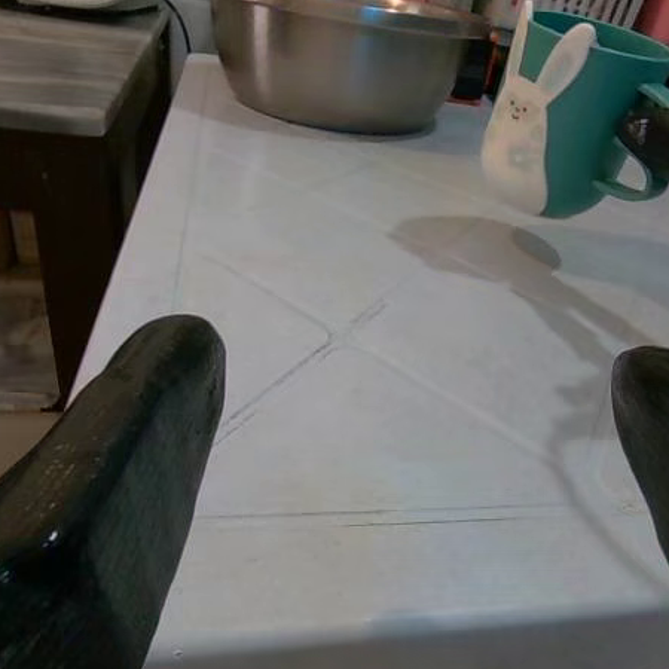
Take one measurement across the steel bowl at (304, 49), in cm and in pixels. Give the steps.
Actual size ≈ 21.8 cm
Edge pixels: (215, 29), (452, 83)
Size in pixels = √((452 - 215)² + (83 - 29)²) = 243 px
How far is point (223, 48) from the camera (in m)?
0.55
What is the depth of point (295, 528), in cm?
17.0
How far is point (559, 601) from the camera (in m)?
0.17
